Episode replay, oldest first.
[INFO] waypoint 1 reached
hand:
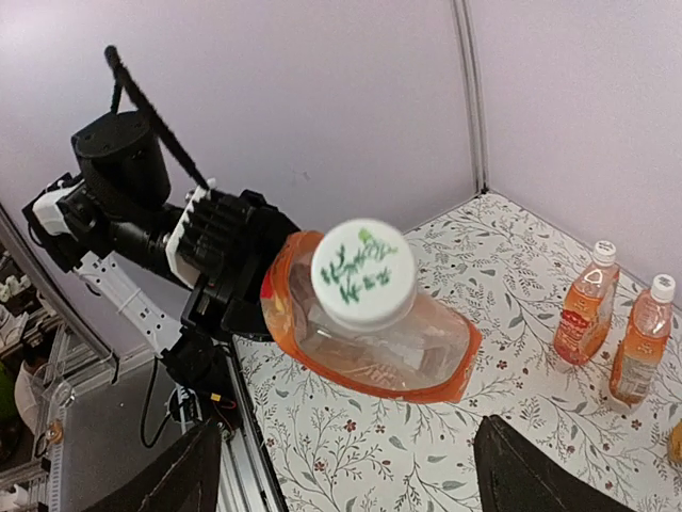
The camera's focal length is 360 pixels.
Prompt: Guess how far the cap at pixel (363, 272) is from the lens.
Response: ~5.0 inches

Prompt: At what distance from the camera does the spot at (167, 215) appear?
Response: ~9.3 inches

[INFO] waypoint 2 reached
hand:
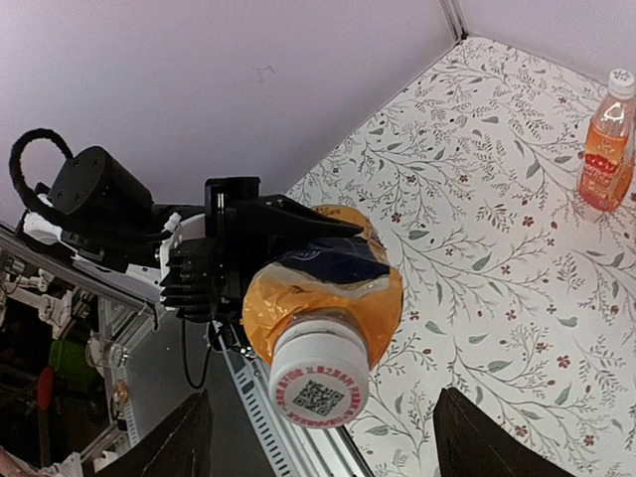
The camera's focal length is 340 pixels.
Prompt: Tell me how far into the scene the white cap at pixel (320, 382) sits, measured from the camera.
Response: ~3.4 inches

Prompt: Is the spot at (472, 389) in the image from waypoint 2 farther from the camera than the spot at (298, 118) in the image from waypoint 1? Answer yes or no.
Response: No

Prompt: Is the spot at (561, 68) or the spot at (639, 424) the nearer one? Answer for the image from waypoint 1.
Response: The spot at (639, 424)

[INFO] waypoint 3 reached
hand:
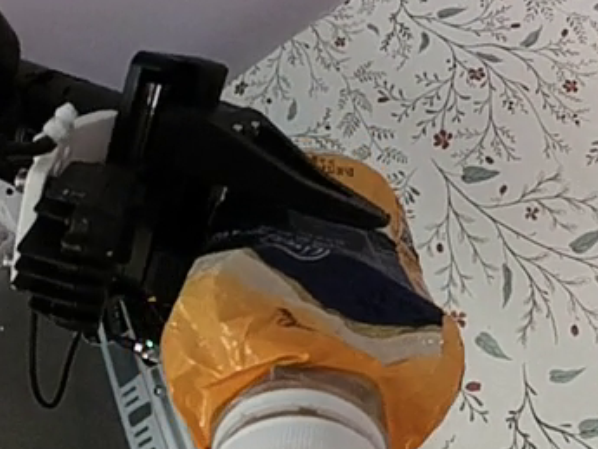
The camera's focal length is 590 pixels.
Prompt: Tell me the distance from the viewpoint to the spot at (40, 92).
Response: ~8.8 inches

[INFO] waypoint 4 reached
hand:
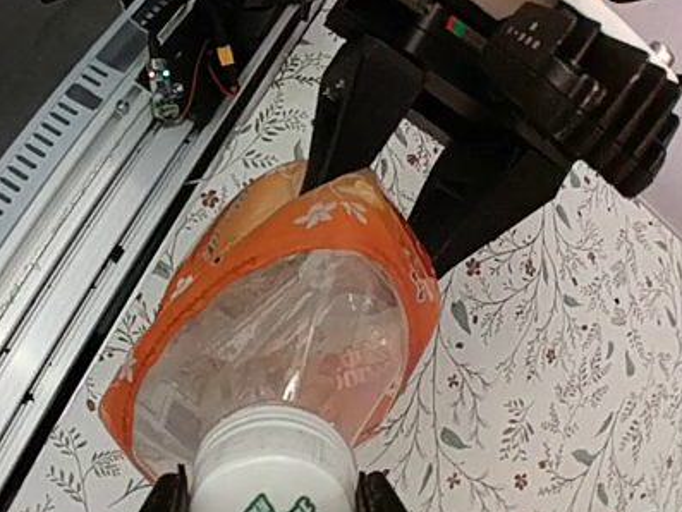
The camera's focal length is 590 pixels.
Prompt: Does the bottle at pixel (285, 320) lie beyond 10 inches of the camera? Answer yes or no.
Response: No

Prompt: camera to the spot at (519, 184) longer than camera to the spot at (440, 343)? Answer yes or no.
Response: No

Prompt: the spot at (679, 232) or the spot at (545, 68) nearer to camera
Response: The spot at (545, 68)

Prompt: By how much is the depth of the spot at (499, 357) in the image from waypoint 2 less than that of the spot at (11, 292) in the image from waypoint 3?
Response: 12.5 inches

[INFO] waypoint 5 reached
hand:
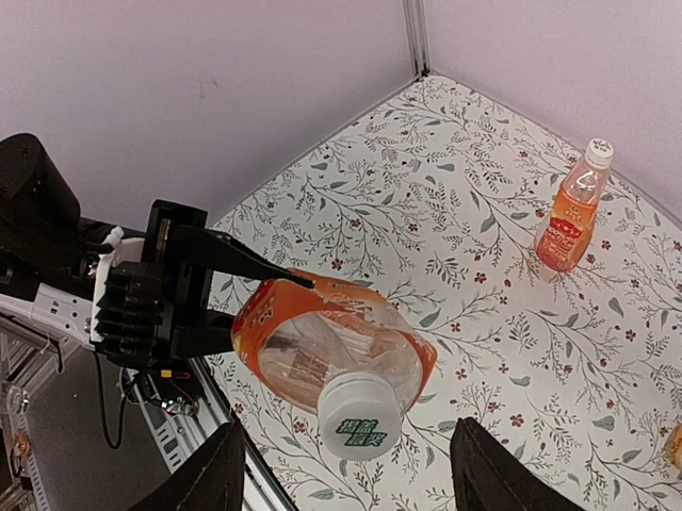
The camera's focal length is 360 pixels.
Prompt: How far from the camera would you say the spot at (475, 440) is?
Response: ~3.0 inches

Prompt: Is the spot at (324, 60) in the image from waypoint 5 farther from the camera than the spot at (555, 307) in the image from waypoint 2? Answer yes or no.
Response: Yes

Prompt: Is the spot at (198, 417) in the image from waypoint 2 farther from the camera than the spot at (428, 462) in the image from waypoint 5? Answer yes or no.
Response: No

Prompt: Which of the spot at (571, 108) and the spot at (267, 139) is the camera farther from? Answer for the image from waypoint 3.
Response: The spot at (571, 108)

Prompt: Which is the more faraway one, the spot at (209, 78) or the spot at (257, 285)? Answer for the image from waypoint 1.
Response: The spot at (209, 78)

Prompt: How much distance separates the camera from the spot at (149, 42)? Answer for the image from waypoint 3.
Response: ~25.0 inches

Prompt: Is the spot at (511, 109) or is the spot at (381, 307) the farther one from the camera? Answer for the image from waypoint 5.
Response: The spot at (511, 109)

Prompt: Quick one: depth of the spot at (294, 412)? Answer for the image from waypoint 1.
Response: ~21.3 inches

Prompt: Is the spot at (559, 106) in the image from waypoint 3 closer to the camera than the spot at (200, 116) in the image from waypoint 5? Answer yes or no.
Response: Yes

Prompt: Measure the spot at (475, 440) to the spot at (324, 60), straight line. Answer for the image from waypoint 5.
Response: ~27.1 inches

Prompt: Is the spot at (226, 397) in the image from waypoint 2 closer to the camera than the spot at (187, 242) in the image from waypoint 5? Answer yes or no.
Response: No

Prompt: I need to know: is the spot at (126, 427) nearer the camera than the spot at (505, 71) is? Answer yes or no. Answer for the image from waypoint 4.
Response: No

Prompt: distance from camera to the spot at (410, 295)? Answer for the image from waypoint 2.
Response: ~18.1 inches

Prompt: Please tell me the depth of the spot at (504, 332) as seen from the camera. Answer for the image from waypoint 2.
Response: ~14.6 inches

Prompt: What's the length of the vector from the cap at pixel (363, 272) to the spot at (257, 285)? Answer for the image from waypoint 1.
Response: ~4.3 inches

